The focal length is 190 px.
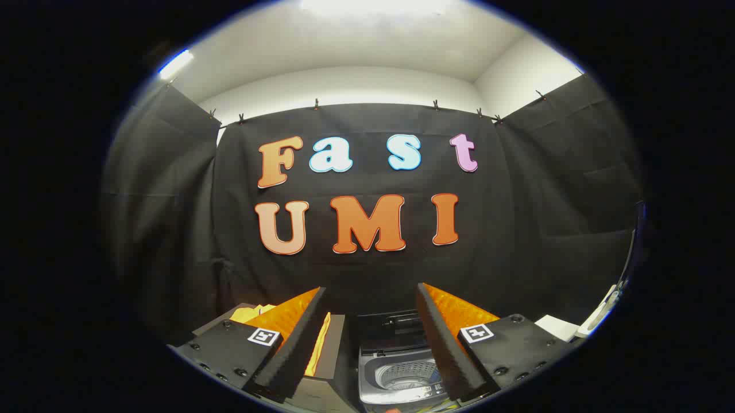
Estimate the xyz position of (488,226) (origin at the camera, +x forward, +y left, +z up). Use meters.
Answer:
(1.008, -0.718, -0.085)

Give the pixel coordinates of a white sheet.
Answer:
(557, 327)

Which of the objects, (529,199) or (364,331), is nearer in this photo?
(364,331)

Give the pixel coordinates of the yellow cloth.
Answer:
[250,313]

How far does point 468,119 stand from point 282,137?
129.8 centimetres

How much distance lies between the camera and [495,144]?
1058 mm

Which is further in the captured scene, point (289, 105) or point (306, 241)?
point (289, 105)

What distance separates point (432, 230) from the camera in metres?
0.984

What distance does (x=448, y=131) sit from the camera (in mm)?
1050

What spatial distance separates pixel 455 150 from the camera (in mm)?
1036

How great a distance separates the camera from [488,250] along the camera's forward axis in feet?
3.283

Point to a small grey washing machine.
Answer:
[396,373]

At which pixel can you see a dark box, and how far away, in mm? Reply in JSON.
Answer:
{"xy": [331, 350], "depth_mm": 328}

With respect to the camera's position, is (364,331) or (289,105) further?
(289,105)

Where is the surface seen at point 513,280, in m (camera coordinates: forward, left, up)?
(0.973, -0.995, -0.536)

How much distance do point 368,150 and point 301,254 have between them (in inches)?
29.94

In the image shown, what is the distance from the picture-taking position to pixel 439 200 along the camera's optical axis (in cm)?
99.7

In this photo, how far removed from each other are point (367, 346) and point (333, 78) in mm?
2008

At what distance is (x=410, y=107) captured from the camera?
106.2 centimetres

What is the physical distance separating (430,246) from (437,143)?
0.711 m

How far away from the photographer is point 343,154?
3.289ft
